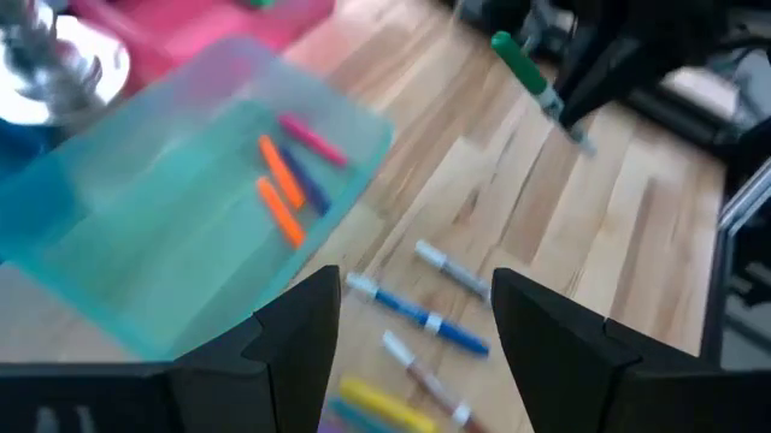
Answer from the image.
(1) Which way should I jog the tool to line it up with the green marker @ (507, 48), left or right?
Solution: right
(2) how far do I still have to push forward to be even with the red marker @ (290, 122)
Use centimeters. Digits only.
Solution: 30.8
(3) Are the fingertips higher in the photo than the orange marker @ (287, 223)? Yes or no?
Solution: No
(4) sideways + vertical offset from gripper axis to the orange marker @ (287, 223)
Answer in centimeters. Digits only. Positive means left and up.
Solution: +10.0, -6.4
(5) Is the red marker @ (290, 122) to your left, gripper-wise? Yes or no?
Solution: Yes
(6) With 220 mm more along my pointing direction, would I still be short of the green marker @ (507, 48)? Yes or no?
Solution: No
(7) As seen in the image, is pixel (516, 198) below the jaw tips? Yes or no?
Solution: No
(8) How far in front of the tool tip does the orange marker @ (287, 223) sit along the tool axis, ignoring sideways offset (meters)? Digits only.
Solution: 0.227
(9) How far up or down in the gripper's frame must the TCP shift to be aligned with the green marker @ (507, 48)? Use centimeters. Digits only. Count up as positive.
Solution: +7.1
